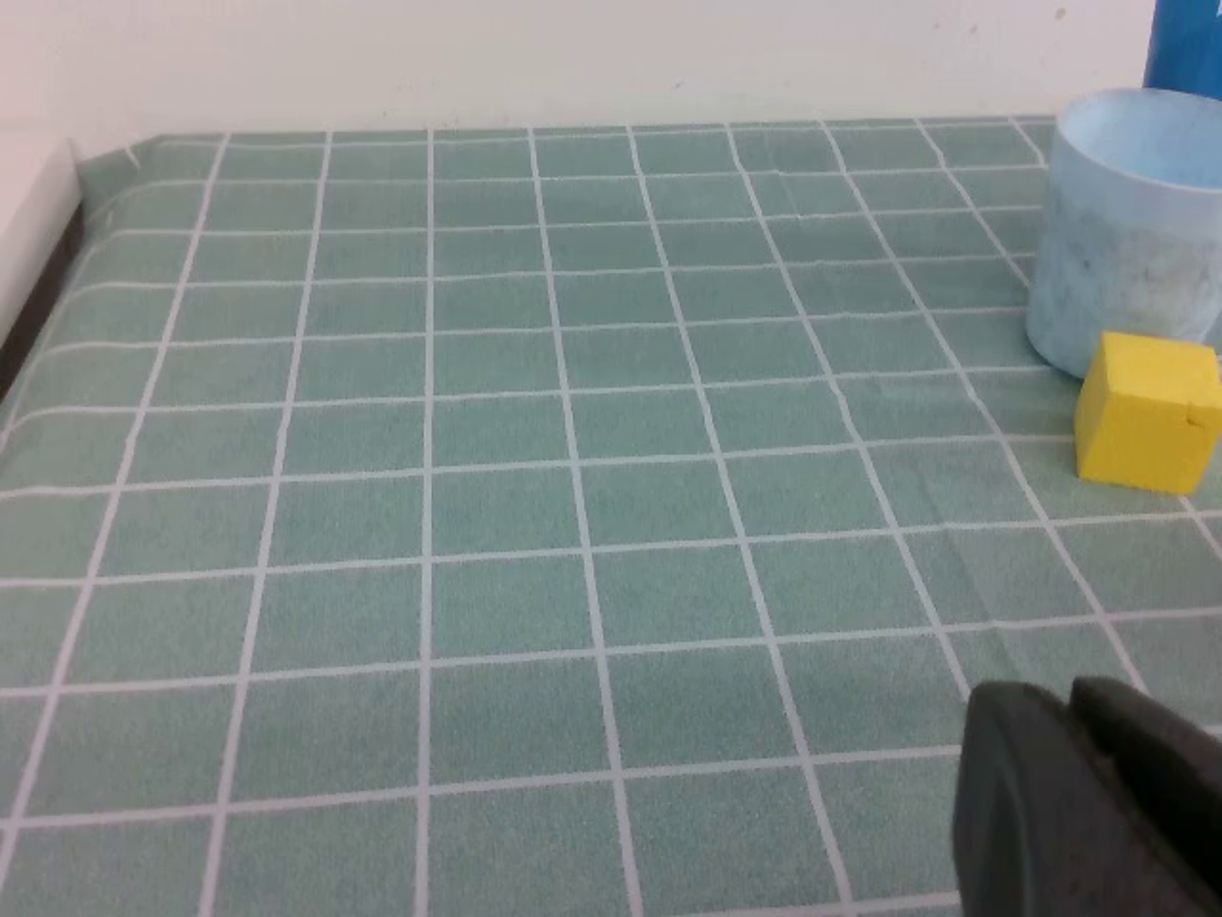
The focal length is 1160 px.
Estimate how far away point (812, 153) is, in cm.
58.8
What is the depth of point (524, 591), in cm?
35.1
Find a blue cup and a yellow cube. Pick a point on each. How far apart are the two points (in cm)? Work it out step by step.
Blue cup: pixel (1186, 37), depth ≈ 41.0 cm
Yellow cube: pixel (1148, 419), depth ≈ 37.4 cm
Offset across the image ≈ 13.9 cm
Depth offset = 41.0 − 37.4 = 3.6 cm
Total distance = √(offset across the image² + depth offset²) = √(13.9² + 3.6²) = 14.4 cm
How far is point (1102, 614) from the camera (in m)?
0.349
